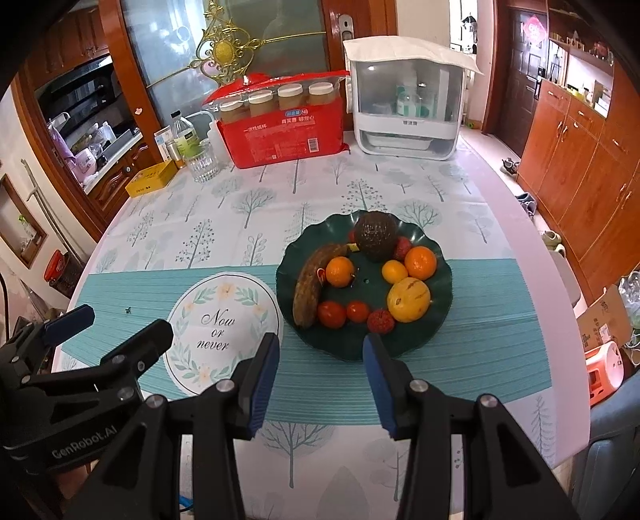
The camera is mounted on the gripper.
Is the tomato located at (332,315) narrow enough to fit between gripper fingers that open to 50 millimetres? (Y/N) Y
Camera directions only: what left/right, up/down and forward/back move takes the brown banana located at (307,286) to the plate located at (370,287)? (Unit: mm) A rough figure will do. right: 83 millimetres, down: 3 millimetres, forward: 24 millimetres
How do I get the brown banana located at (307,286) to the location of the tomato located at (332,315)? Answer in camera directions: left/right, up/down, forward/back. (Unit: mm) A rough figure will do. right: 30 millimetres, down: 34 millimetres, back: 14 millimetres
